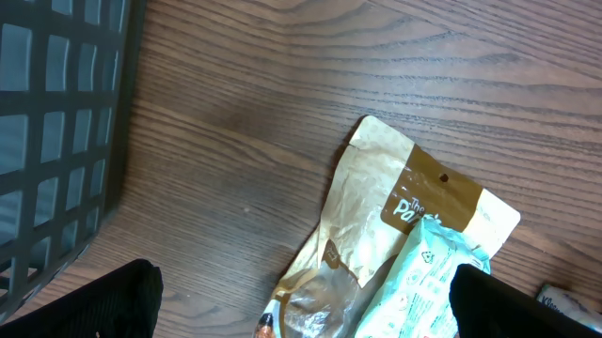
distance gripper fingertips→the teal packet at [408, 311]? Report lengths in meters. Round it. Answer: about 0.16 meters
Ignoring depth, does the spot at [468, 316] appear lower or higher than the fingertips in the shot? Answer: lower
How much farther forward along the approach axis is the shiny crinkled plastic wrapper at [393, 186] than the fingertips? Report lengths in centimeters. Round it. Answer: about 12 centimeters
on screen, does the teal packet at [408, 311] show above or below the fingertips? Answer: below
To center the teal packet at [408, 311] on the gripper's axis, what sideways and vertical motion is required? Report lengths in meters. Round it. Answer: right by 0.08 meters, down by 0.11 meters
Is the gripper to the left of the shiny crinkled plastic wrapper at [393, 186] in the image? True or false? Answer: true
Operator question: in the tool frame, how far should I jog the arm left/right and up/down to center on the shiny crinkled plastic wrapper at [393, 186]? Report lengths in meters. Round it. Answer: right by 0.07 meters, down by 0.04 meters
